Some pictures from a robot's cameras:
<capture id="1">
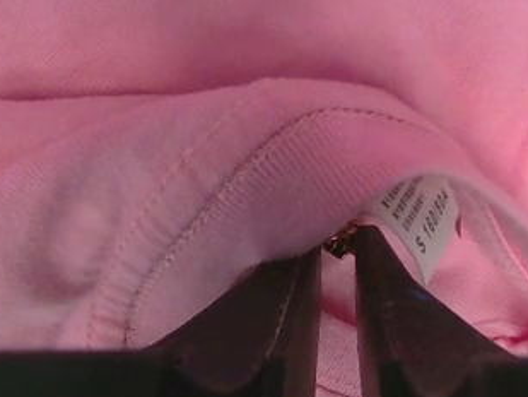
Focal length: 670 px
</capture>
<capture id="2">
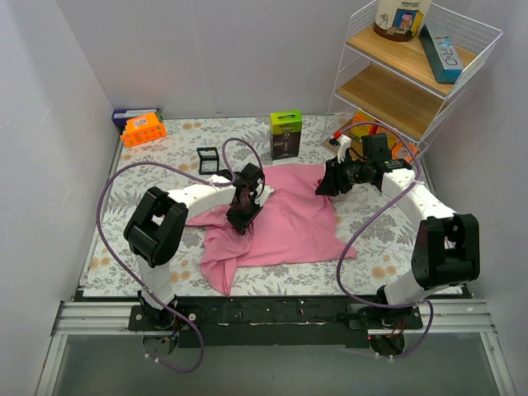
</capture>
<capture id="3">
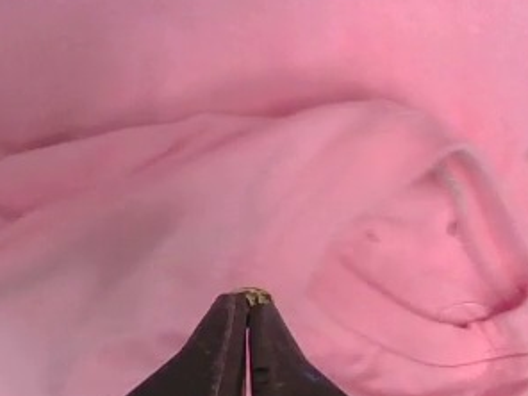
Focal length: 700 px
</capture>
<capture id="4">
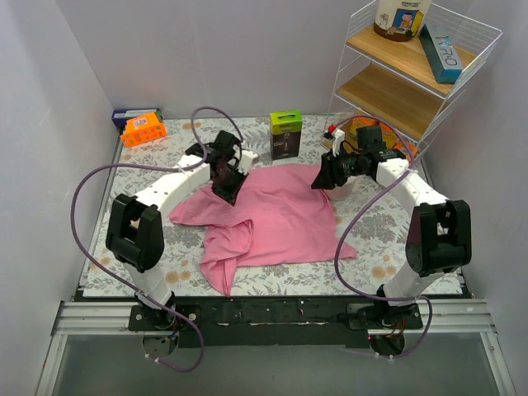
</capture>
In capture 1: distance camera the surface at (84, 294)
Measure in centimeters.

12 cm or so.

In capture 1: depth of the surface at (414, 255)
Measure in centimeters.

Its depth is about 12 cm.

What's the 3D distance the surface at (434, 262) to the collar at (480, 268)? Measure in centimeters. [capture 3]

Looks like 2 cm.

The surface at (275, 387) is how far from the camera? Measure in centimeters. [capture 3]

Roughly 9 cm.

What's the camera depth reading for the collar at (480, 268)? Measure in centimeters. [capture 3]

Estimated at 26 cm.

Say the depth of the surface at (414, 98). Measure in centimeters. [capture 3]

23 cm from the camera.

